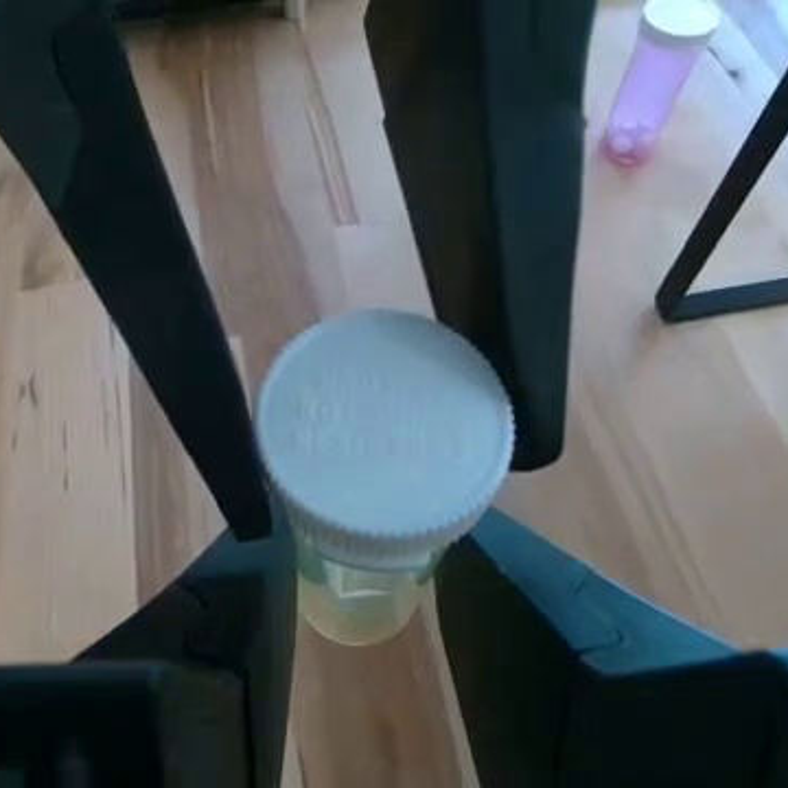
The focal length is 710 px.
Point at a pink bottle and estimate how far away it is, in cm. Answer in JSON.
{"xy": [673, 62], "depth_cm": 26.7}
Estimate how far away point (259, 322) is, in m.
0.276
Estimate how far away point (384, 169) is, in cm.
31.6
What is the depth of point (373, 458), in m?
0.068
